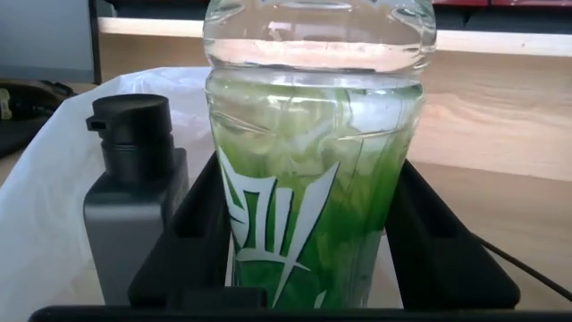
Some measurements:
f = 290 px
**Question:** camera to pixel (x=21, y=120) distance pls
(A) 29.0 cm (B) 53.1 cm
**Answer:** B

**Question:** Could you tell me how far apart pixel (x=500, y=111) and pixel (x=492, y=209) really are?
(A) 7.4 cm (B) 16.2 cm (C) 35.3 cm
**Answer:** B

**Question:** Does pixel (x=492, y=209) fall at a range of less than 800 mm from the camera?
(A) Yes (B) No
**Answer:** A

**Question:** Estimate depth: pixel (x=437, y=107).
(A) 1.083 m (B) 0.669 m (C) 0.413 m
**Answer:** C

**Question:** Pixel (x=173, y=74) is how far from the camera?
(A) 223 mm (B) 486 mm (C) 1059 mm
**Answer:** A

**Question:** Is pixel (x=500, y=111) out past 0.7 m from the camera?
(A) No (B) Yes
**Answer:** A

